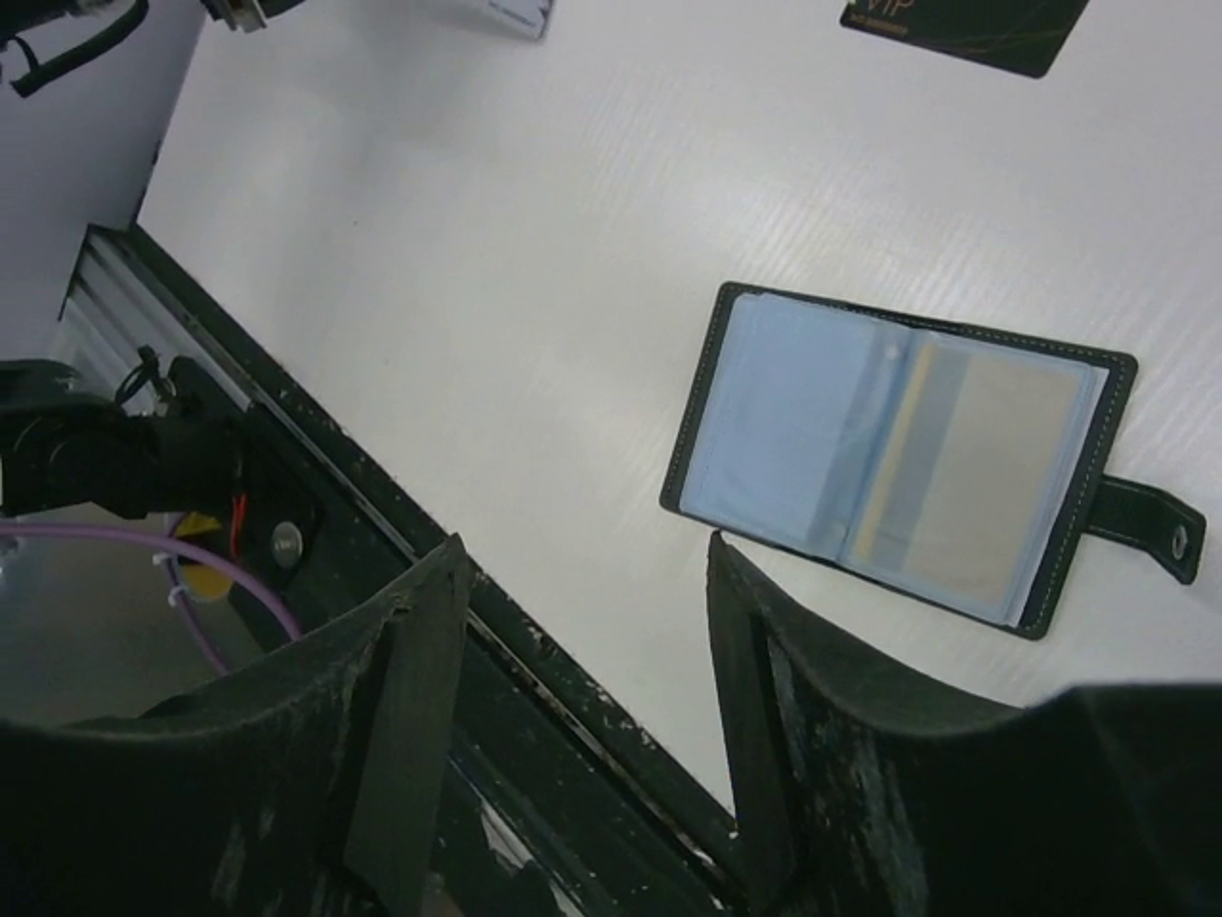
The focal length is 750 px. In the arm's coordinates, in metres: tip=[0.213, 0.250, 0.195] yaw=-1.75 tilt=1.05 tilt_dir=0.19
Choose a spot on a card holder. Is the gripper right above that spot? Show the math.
Card holder: pixel (923, 457)
Spot straight below the gripper: (830, 536)
Offset right in the image: about 0.036 m
Offset up in the image: about 0.029 m
Image right, in the arm's axes = (cos(yaw), sin(yaw)) = (cos(-1.75), sin(-1.75)) = (-0.178, -0.984)
Image up, in the arm's axes = (-sin(yaw), cos(yaw)) = (0.984, -0.178)
Move = offset right * image right + offset up * image up = 0.036 * (-0.178, -0.984) + 0.029 * (0.984, -0.178) = (0.022, -0.041) m
Target = tip + move = (0.213, 0.250) + (0.022, -0.041) = (0.235, 0.209) m
Length of the move = sqrt(0.022^2 + (-0.041)^2) = 0.047 m
Lined up (within 0.02 m)? 0.047 >= 0.02, so no
